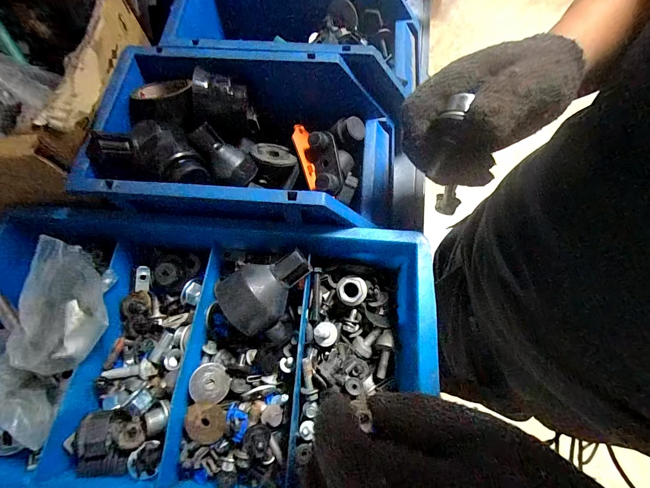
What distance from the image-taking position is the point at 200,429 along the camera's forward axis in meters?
0.221

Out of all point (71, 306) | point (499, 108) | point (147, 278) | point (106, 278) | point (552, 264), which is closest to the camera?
point (499, 108)

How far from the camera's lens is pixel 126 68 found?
275mm

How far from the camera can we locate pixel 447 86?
215 millimetres

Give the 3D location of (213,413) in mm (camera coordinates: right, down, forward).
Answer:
(-79, 120, 221)

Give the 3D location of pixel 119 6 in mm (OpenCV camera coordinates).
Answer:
(-184, -212, 279)

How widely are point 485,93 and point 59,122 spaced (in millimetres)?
283

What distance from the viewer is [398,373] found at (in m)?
0.251

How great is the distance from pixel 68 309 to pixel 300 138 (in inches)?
9.19

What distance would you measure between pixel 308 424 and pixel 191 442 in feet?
0.276

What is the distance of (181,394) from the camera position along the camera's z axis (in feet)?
0.779

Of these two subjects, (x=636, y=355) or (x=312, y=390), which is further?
(x=636, y=355)

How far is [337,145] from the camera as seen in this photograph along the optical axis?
0.311 metres

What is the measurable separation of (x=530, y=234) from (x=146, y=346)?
39.8 centimetres

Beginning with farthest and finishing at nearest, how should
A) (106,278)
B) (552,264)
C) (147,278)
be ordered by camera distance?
1. (552,264)
2. (147,278)
3. (106,278)

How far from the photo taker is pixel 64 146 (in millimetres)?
230

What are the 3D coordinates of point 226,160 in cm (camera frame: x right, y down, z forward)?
(-8.6, -7.3, 27.1)

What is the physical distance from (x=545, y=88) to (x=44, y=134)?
0.331 metres

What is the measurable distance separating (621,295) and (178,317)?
0.416 m

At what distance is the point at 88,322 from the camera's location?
232 mm

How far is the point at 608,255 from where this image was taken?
310mm

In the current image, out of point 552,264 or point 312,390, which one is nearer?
point 312,390

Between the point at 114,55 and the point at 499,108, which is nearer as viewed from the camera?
the point at 499,108
